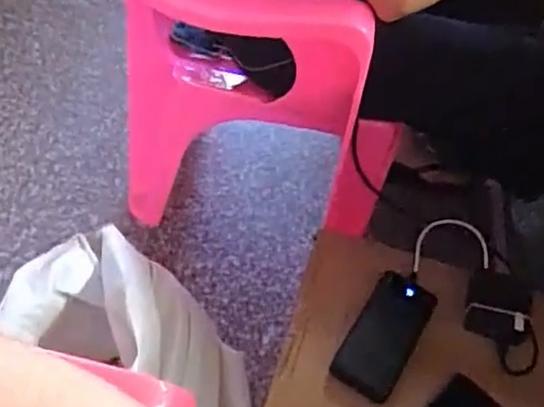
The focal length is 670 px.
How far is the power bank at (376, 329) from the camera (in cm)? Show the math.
Edges: (415, 278), (350, 388)
Real span ≈ 15.1 cm
Span in the image = √((415 − 350)² + (388 − 278)²) = 128 px
Distance = focal length × real span / span in the image = 670 × 15.1 / 128 = 79.0 cm
